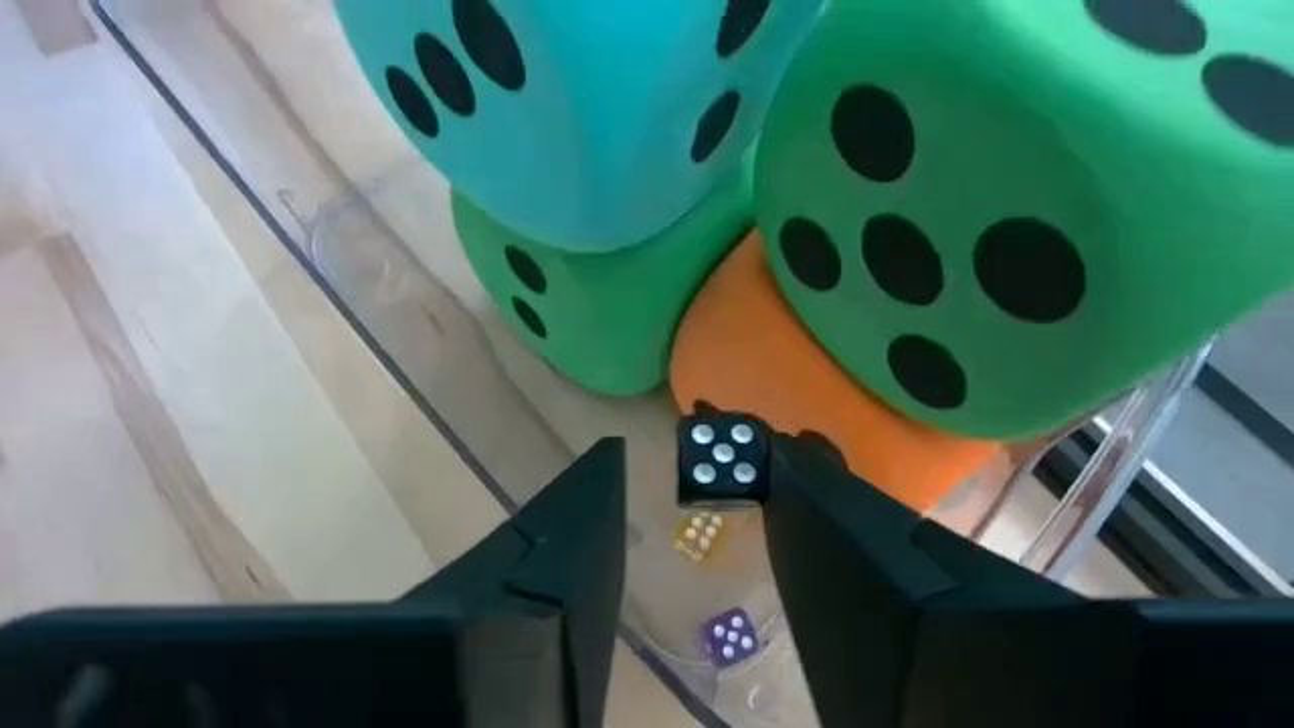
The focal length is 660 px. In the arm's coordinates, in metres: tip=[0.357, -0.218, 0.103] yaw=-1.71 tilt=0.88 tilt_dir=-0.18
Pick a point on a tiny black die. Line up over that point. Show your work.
Tiny black die: at (720, 456)
Where the gripper would land: (705, 475)
Gap right in the picture ≈ 0.002 m
Gap up in the picture ≈ 0.002 m
Picture right, in the arm's axes = (cos(yaw), sin(yaw)) = (cos(-1.71), sin(-1.71)) = (-0.139, -0.990)
Picture up, in the arm's axes = (-sin(yaw), cos(yaw)) = (0.990, -0.139)
Move = gap right * picture right + gap up * picture up = 0.002 * (-0.139, -0.990) + 0.002 * (0.990, -0.139) = (0.002, -0.002) m
Goal = tip + move = (0.357, -0.218) + (0.002, -0.002) = (0.359, -0.220) m
Length of the move = sqrt(0.002^2 + (-0.002)^2) = 0.003 m
Lined up to begin with (within 0.02 m)? 0.003 < 0.02, so yes
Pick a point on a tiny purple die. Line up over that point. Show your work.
Tiny purple die: at (730, 635)
Where the gripper would land: (705, 475)
Gap right in the picture ≈ 0.023 m
Gap up in the picture ≈ -0.011 m
Picture right, in the arm's axes = (cos(yaw), sin(yaw)) = (cos(-1.71), sin(-1.71)) = (-0.139, -0.990)
Picture up, in the arm's axes = (-sin(yaw), cos(yaw)) = (0.990, -0.139)
Move = gap right * picture right + gap up * picture up = 0.023 * (-0.139, -0.990) + (-0.011) * (0.990, -0.139) = (-0.014, -0.021) m
Goal = tip + move = (0.357, -0.218) + (-0.014, -0.021) = (0.343, -0.239) m
Length of the move = sqrt((-0.014)^2 + (-0.021)^2) = 0.025 m
Lined up to begin with (within 0.02 m)? 0.025 >= 0.02, so no
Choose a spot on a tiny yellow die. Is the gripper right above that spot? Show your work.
Tiny yellow die: at (700, 534)
Where the gripper would land: (705, 475)
Gap right in the picture ≈ 0.014 m
Gap up in the picture ≈ 0.020 m (as if seen from straight overhead; perspective puts the point's pixel below the landing spot)
Picture right, in the arm's axes = (cos(yaw), sin(yaw)) = (cos(-1.71), sin(-1.71)) = (-0.139, -0.990)
Picture up, in the arm's axes = (-sin(yaw), cos(yaw)) = (0.990, -0.139)
Move = gap right * picture right + gap up * picture up = 0.014 * (-0.139, -0.990) + 0.020 * (0.990, -0.139) = (0.018, -0.017) m
Goal = tip + move = (0.357, -0.218) + (0.018, -0.017) = (0.375, -0.235) m
Length of the move = sqrt(0.018^2 + (-0.017)^2) = 0.025 m
Lined up (within 0.02 m)? 0.025 >= 0.02, so no
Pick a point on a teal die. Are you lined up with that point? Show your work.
Teal die: at (587, 102)
Where the gripper would land: (705, 475)
Gap right in the picture ≈ -0.022 m
Gap up in the picture ≈ 0.054 m
Picture right, in the arm's axes = (cos(yaw), sin(yaw)) = (cos(-1.71), sin(-1.71)) = (-0.139, -0.990)
Picture up, in the arm's axes = (-sin(yaw), cos(yaw)) = (0.990, -0.139)
Move = gap right * picture right + gap up * picture up = -0.022 * (-0.139, -0.990) + 0.054 * (0.990, -0.139) = (0.057, 0.014) m
Goal = tip + move = (0.357, -0.218) + (0.057, 0.014) = (0.414, -0.204) m
Length of the move = sqrt(0.057^2 + 0.014^2) = 0.059 m
Lined up (within 0.02 m)? 0.059 >= 0.02, so no
